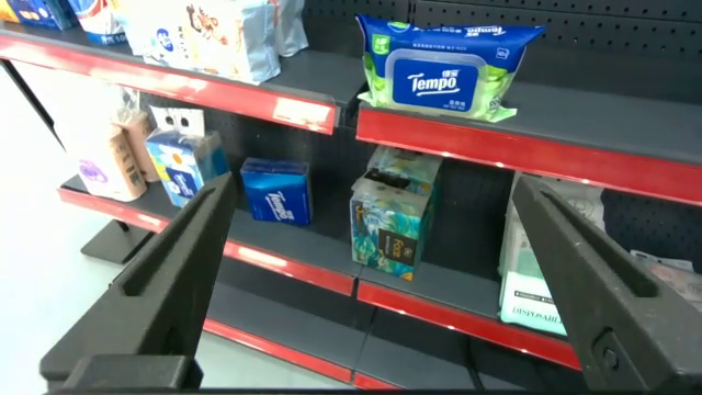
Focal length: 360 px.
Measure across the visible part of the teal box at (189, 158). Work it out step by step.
Real size ≈ 17.1 cm
Edges: (158, 173), (221, 144)
Size in the image = √((221 − 158)² + (173 − 144)²) = 69 px
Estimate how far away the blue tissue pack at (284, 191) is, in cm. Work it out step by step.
Real size ≈ 15.1 cm
Edges: (244, 188), (311, 194)
Size in the image = √((311 − 244)² + (194 − 188)²) = 67 px
Depth = focal length × real size ÷ size in the image = 360 × 15.1 ÷ 67 = 81.1 cm
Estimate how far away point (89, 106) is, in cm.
86.6
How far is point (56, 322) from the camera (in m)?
1.55
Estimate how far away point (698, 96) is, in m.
0.47
